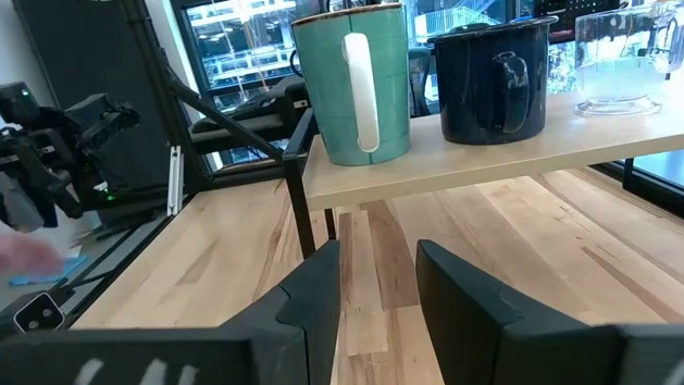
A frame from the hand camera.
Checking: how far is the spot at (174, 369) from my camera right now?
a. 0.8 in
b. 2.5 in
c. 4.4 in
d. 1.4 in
d
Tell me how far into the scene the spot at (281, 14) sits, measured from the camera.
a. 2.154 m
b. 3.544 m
b
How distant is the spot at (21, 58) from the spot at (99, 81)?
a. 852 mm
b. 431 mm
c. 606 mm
b
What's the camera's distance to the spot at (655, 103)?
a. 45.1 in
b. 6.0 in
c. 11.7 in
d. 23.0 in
c
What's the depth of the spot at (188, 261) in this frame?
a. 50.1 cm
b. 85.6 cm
a
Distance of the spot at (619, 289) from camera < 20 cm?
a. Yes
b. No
b
